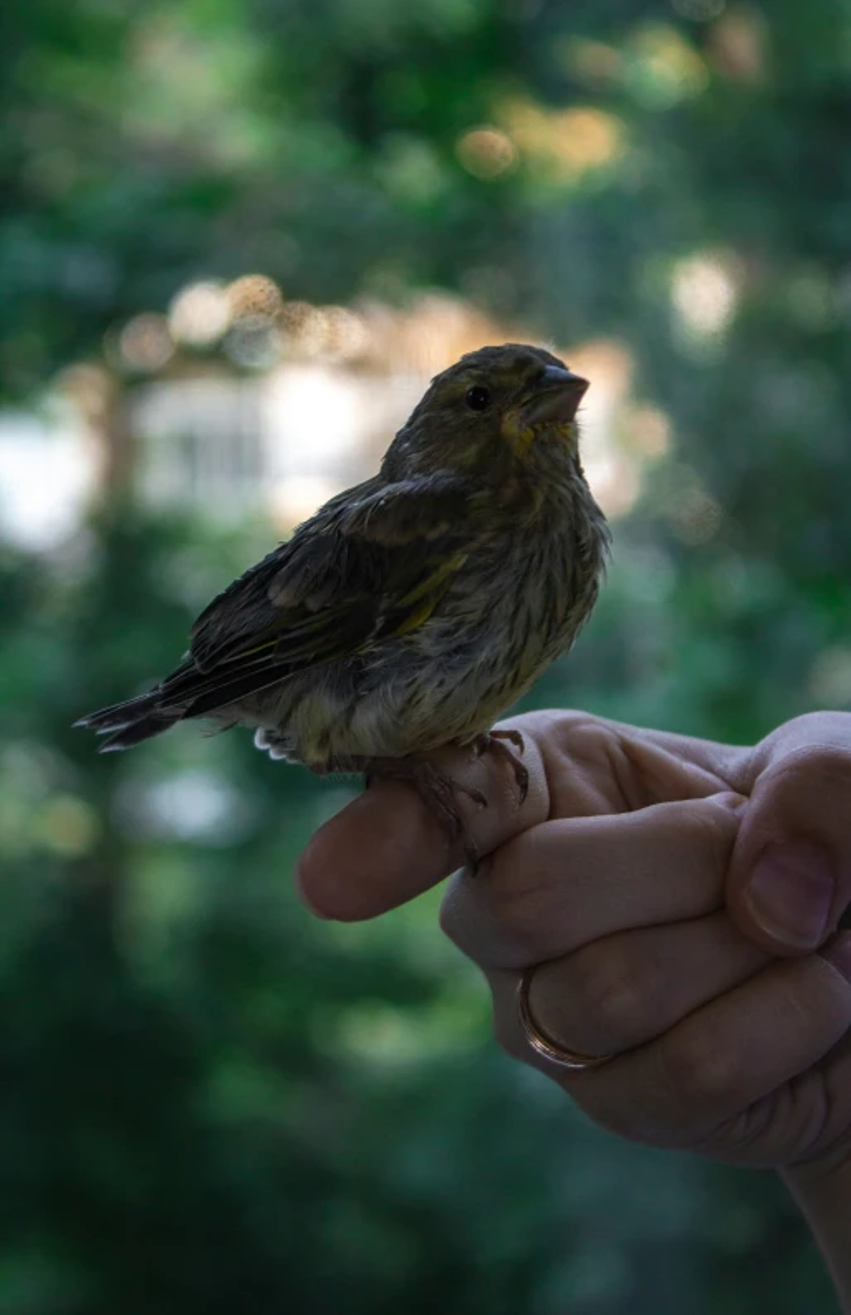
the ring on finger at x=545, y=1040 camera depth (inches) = 15.5
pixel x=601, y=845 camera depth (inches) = 15.2
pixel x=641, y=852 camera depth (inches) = 15.2
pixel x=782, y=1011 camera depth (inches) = 15.0
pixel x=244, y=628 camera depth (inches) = 16.3
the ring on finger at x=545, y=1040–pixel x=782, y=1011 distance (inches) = 1.6
